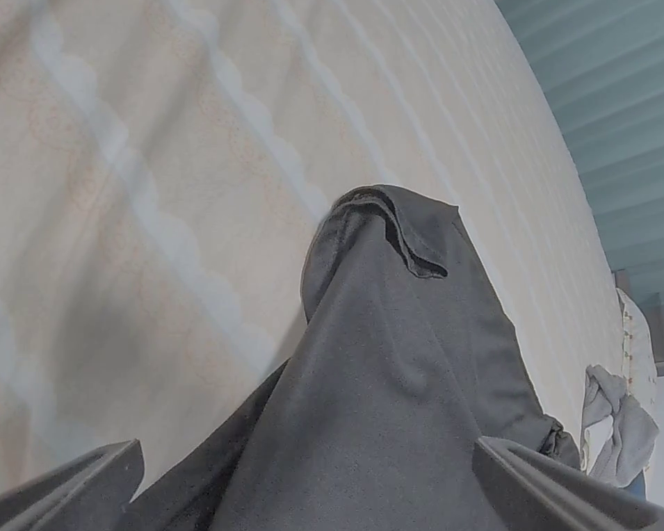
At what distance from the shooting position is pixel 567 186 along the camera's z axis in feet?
2.629

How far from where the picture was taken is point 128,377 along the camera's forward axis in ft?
0.362

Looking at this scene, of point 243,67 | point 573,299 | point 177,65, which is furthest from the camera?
point 573,299

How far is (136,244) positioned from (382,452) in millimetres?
159

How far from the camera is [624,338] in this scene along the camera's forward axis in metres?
1.066

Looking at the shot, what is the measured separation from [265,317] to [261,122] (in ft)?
0.324

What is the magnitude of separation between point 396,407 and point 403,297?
6.4 cm

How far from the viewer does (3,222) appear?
0.090 metres

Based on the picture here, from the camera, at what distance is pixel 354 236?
18.7 cm

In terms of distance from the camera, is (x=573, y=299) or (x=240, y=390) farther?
(x=573, y=299)

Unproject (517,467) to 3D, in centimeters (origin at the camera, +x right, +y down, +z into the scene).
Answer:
(4.3, 4.6, 7.1)

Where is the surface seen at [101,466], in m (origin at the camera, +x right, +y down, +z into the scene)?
(-0.054, 0.048, 0.068)

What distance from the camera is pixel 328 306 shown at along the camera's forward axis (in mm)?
161

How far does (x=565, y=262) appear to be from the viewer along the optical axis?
0.589 m

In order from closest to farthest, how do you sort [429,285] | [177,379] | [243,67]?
[177,379] < [243,67] < [429,285]

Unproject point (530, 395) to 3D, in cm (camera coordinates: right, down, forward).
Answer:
(20.8, 13.3, 33.7)

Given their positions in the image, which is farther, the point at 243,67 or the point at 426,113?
the point at 426,113

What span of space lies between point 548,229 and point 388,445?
0.499 m

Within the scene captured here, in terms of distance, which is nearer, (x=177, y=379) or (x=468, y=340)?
(x=177, y=379)

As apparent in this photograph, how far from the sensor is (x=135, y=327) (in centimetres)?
11.6

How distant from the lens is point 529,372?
361mm

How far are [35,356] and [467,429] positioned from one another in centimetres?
25.6

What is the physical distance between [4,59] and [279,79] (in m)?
0.138
